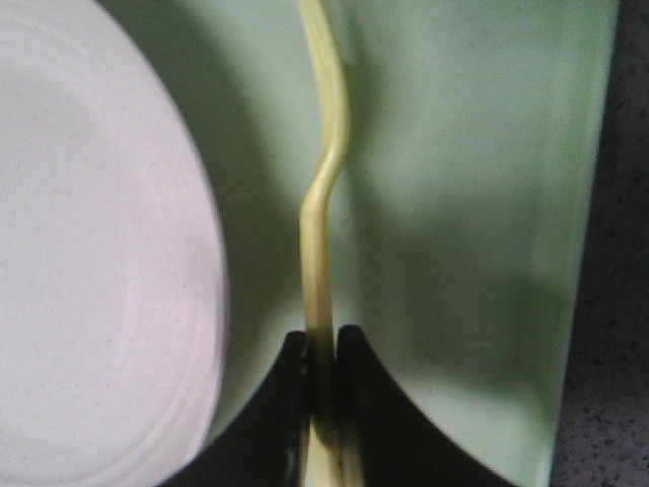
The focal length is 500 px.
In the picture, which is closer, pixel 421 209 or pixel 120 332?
pixel 421 209

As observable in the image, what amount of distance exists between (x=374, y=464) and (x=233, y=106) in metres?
0.111

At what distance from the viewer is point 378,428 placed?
0.074 metres

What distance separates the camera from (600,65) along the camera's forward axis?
0.118 meters

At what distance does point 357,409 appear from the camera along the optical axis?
3.17 inches

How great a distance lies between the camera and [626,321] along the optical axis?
131mm

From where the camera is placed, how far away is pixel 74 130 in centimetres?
15.6

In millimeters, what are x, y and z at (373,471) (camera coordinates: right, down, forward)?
(7, 30, 63)

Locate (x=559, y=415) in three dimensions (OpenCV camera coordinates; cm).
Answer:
(6.5, 5.0, 13.7)

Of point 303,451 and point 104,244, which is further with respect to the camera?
point 104,244

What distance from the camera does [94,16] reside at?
13.1cm

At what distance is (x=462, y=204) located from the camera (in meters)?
0.136

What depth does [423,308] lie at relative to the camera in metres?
0.142

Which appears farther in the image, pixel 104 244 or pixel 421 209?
pixel 104 244

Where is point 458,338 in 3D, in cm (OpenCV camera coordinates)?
(3.9, 3.0, 14.0)

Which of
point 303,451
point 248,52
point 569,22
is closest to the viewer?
point 303,451

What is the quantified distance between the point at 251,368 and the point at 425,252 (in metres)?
0.065

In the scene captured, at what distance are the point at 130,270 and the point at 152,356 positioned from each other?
2.8 cm

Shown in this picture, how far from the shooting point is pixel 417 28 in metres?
0.133

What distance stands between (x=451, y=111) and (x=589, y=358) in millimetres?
76

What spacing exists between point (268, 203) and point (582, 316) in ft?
0.301

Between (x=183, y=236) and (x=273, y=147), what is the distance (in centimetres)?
3.8

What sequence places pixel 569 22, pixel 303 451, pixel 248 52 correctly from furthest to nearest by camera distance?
pixel 248 52, pixel 569 22, pixel 303 451
